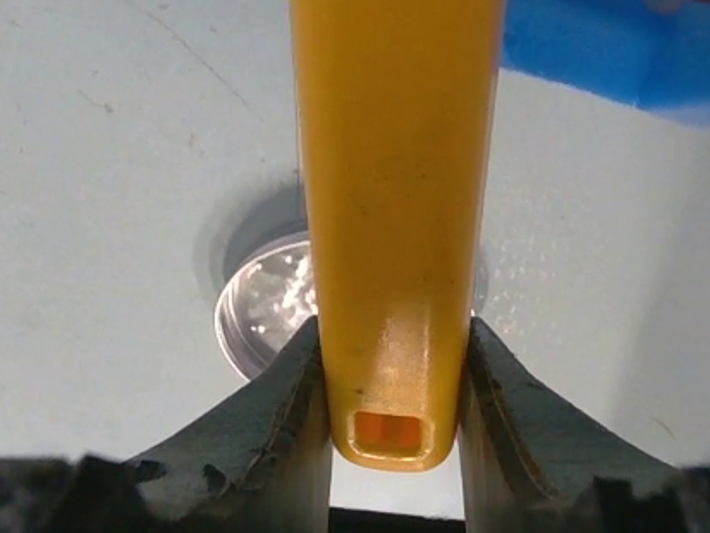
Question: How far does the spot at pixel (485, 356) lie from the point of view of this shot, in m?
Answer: About 0.116 metres.

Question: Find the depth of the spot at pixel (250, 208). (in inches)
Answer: About 9.2 inches.

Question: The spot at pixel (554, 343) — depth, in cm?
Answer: About 25.9 centimetres.

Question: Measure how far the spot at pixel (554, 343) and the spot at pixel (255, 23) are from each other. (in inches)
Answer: About 5.8 inches.

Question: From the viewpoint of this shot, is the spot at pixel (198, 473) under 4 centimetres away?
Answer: No.

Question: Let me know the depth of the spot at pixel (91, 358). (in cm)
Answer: About 28.7 centimetres.

